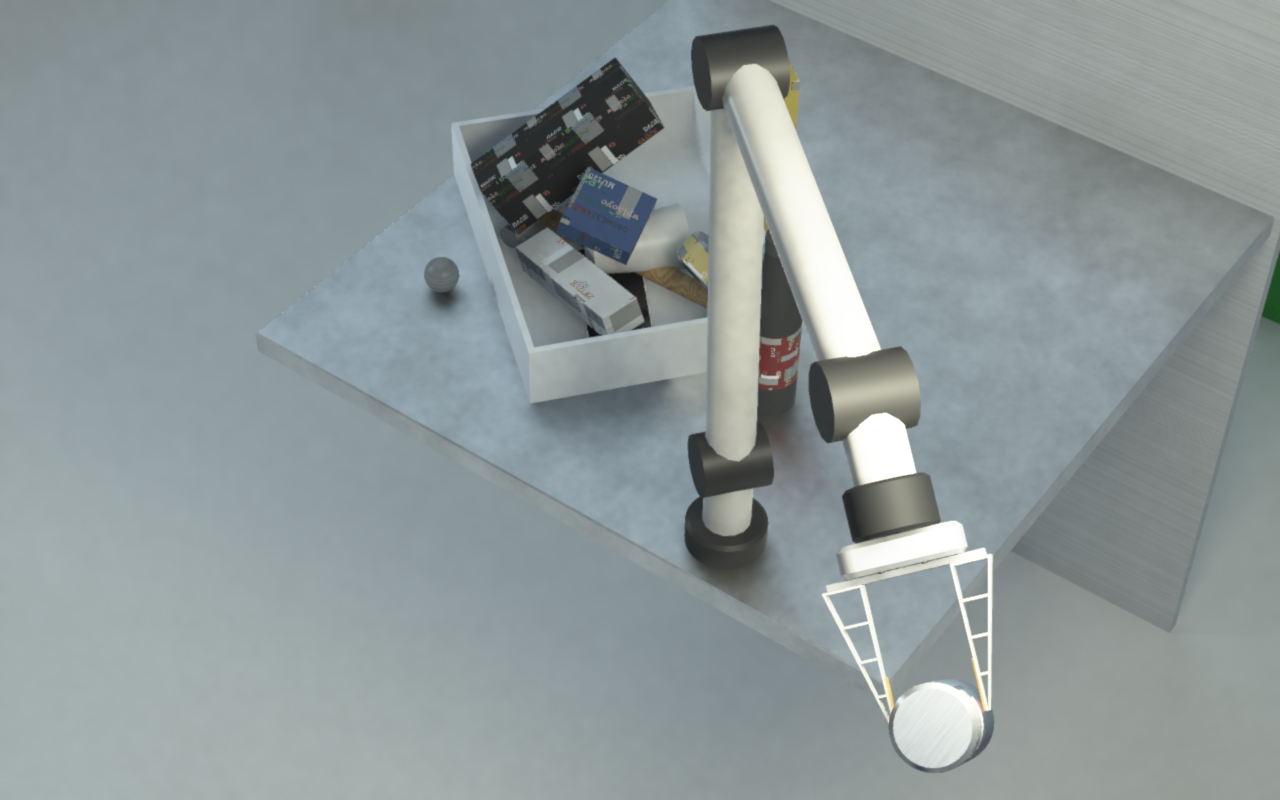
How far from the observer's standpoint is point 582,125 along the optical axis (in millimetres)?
2634

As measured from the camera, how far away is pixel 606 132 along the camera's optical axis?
8.682 ft

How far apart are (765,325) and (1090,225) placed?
0.53m

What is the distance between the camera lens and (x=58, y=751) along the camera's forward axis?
313.9cm

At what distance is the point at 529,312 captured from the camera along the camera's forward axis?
2.64 metres

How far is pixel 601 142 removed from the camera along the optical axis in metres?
2.65

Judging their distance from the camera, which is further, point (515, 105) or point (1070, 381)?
point (515, 105)

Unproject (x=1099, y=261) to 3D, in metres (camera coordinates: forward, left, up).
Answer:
(2.716, -0.529, 0.160)

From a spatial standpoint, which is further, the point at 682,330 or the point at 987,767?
the point at 987,767

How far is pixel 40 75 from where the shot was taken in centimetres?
417.0

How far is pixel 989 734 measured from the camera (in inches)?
71.20

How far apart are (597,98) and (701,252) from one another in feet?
0.74

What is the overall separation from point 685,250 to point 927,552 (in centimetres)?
85.5

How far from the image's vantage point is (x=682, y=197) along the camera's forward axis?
278.0 cm

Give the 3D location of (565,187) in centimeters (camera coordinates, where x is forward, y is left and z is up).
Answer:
(267.2, 8.4, 24.1)

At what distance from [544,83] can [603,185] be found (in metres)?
1.59

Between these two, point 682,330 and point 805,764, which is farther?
point 805,764
